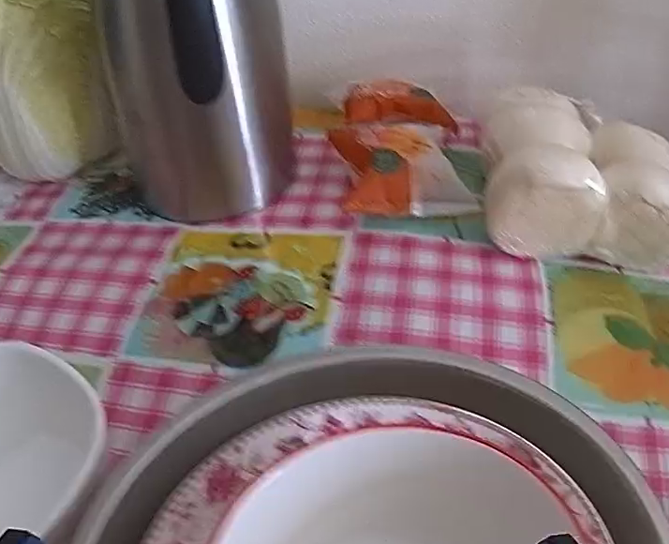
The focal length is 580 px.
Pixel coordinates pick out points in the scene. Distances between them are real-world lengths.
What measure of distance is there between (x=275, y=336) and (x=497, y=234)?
0.15 meters

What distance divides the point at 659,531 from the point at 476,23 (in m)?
0.44

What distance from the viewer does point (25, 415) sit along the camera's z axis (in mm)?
269

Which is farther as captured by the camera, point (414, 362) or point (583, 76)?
point (583, 76)

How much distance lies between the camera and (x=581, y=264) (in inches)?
14.53

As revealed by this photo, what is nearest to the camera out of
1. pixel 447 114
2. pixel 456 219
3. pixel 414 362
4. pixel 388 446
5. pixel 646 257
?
pixel 388 446

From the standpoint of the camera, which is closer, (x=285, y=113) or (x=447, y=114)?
(x=285, y=113)

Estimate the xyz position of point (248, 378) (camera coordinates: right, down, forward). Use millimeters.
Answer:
(-37, 45, 241)

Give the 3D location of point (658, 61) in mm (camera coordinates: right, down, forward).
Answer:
(312, -214, 469)

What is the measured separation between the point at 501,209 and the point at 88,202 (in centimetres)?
31.7

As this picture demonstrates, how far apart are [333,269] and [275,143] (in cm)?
10.7

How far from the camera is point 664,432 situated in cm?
27.7

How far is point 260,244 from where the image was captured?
0.39 m

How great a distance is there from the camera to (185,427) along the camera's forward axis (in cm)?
22.5

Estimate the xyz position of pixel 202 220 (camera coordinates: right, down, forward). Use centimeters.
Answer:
(-9.4, -3.8, 41.0)

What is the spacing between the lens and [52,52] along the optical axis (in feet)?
1.19

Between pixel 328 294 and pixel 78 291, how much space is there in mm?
168

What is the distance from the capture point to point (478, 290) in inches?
13.76

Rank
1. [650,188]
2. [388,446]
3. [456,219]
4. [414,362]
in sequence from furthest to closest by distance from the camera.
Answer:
1. [456,219]
2. [650,188]
3. [414,362]
4. [388,446]

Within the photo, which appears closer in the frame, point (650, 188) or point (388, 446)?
point (388, 446)

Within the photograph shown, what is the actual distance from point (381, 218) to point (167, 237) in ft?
0.50

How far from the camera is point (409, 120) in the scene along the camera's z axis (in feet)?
1.44

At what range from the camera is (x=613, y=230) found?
34.2 centimetres
